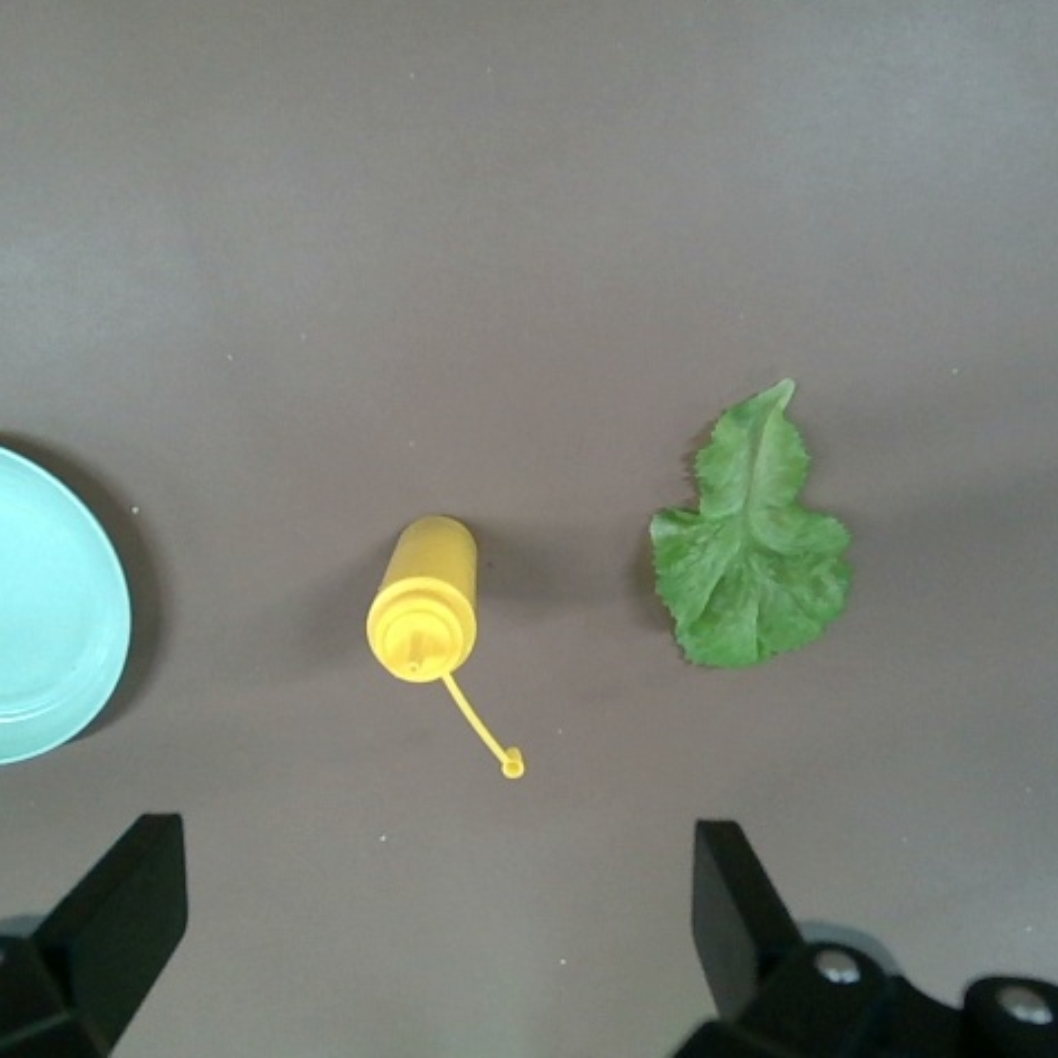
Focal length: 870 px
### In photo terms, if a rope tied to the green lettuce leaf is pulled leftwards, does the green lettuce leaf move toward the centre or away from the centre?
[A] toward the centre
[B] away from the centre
[A] toward the centre

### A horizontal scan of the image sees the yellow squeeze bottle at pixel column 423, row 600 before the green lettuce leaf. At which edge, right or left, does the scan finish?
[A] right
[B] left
[A] right

